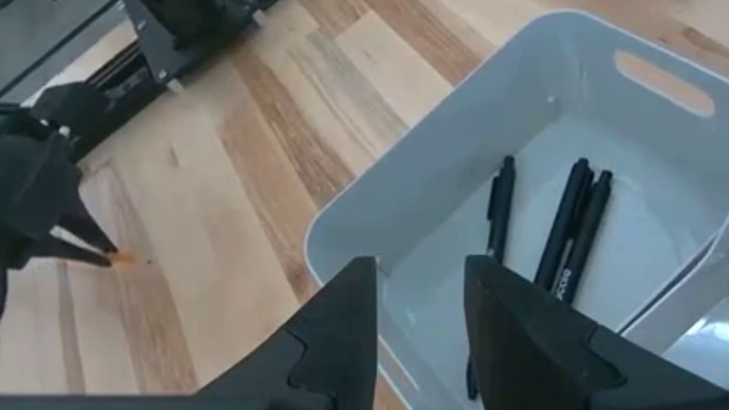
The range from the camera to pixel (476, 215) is 34.9 cm.
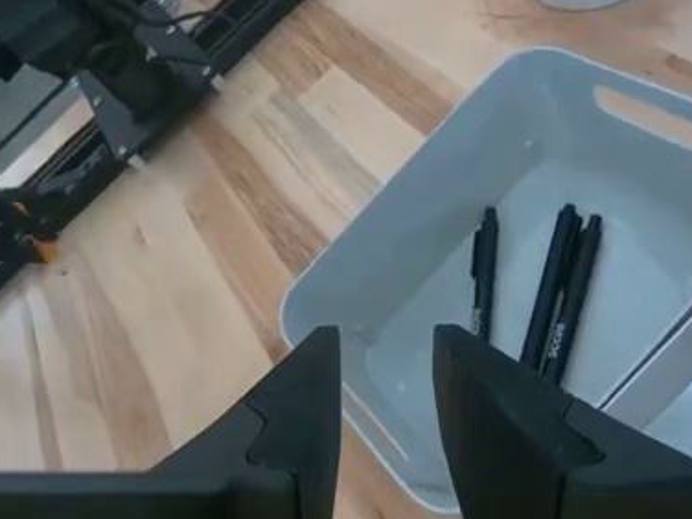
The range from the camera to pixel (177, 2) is 66.4 cm.
